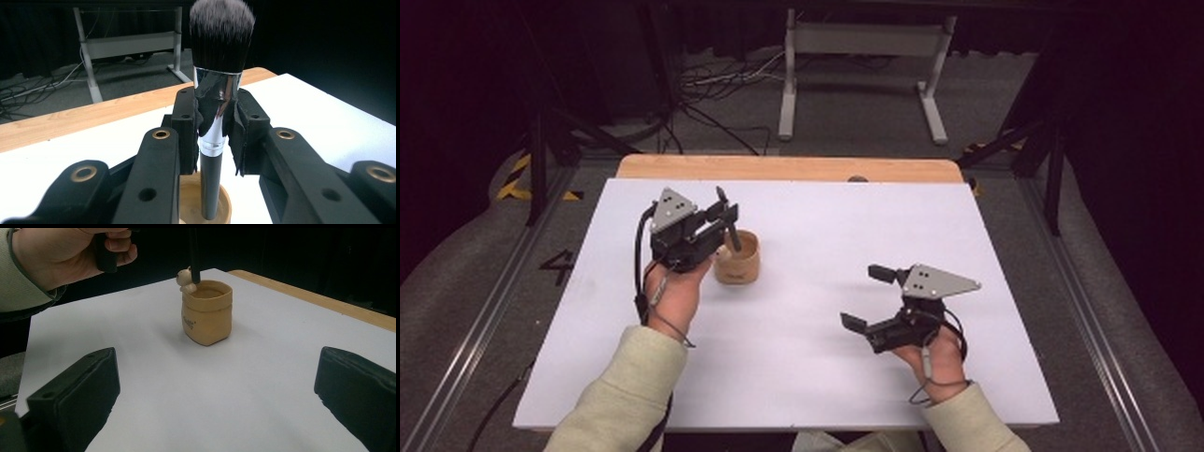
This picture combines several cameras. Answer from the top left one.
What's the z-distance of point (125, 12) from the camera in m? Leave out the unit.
1.7
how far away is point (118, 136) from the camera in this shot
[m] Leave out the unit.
0.3
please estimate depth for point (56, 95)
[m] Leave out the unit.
1.5
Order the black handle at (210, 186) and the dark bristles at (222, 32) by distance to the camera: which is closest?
dark bristles
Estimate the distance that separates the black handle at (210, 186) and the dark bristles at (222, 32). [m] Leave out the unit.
0.1
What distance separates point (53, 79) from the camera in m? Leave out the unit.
1.6
